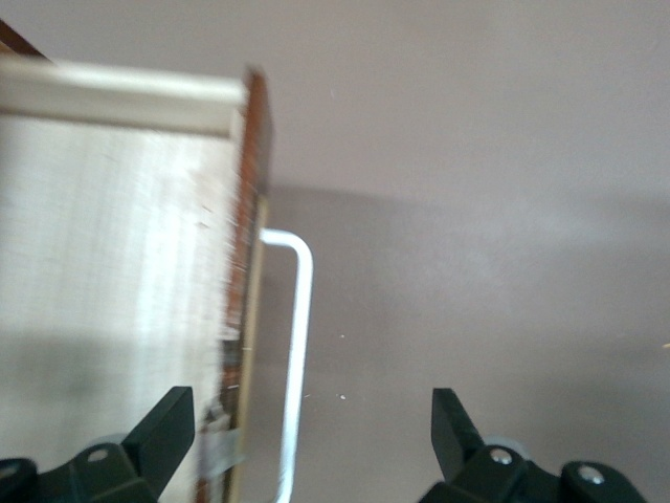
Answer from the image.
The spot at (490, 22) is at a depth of 16.0 in.
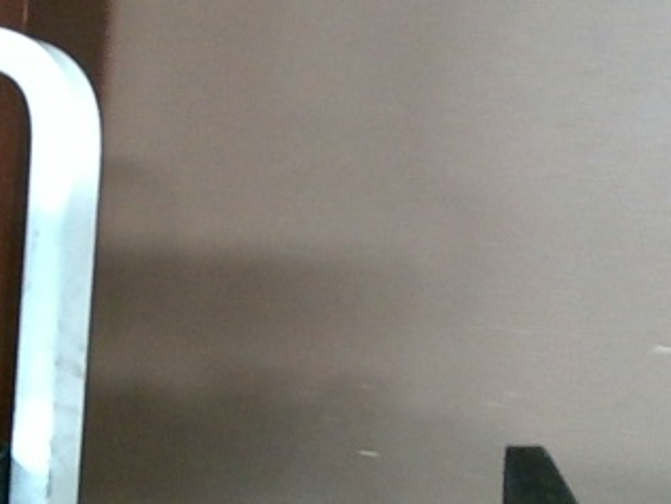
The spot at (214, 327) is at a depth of 11.6 in.
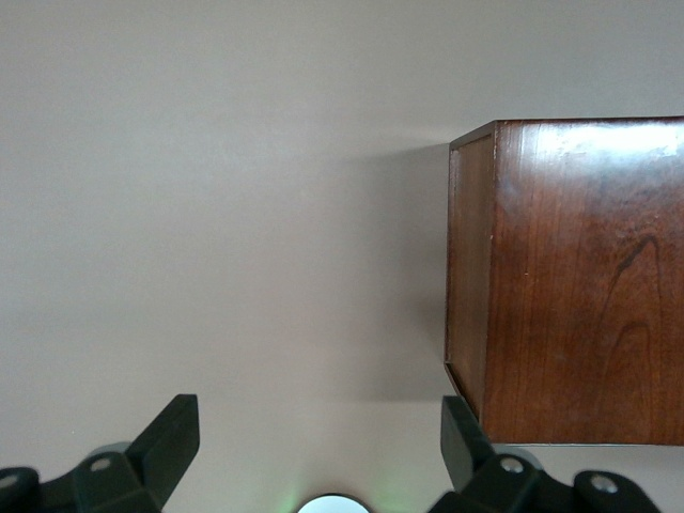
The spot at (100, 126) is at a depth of 24.3 in.
